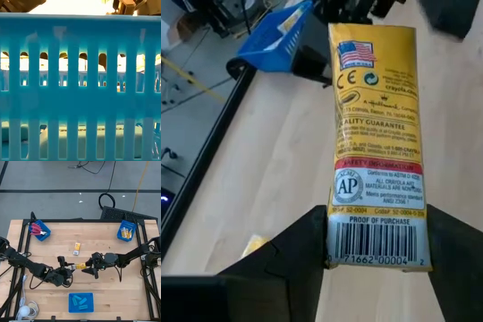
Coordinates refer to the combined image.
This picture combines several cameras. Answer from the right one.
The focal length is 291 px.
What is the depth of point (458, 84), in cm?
27.4
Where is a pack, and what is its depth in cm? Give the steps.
Position in the image: (378, 134)
Edges: (335, 146), (420, 148)
Apparent size = √((420 - 335)² + (148 - 146)²) = 85 px
True size ≈ 2.6 cm
Depth = focal length · true size / apparent size = 291 · 2.6 / 85 = 8.9 cm
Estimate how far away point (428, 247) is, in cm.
8.4
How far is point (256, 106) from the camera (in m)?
0.50
